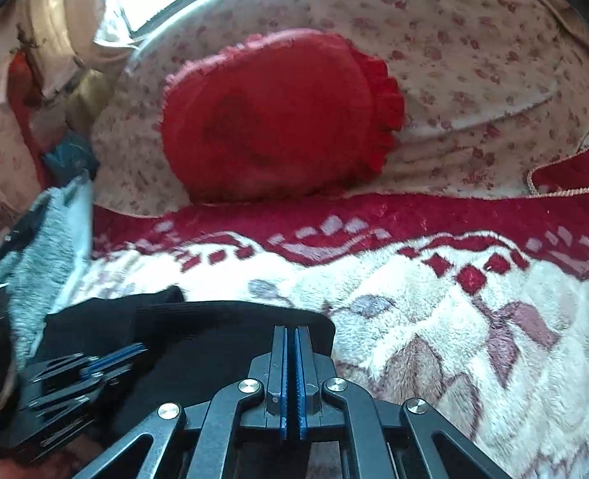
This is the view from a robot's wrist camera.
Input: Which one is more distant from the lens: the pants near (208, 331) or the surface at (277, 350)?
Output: the pants near (208, 331)
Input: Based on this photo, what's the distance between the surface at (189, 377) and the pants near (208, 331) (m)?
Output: 0.034 m
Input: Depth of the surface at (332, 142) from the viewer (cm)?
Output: 33.6 cm
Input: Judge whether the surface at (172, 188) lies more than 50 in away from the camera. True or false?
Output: false
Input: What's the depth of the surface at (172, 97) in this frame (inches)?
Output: 14.8 in
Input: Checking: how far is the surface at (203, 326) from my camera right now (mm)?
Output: 154 mm
